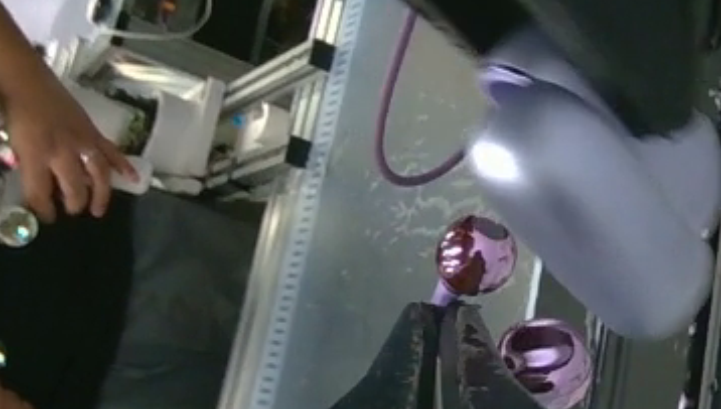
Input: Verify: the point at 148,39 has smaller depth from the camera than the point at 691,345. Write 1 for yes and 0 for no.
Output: 0
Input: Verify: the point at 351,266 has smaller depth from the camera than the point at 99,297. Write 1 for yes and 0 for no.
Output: 1
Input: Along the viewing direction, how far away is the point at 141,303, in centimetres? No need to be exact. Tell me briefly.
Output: Roughly 105 centimetres from the viewpoint.
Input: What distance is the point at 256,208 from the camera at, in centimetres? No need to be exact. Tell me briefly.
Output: 105 centimetres, roughly.
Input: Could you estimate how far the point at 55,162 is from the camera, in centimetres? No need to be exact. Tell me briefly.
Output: I'd say 93 centimetres.
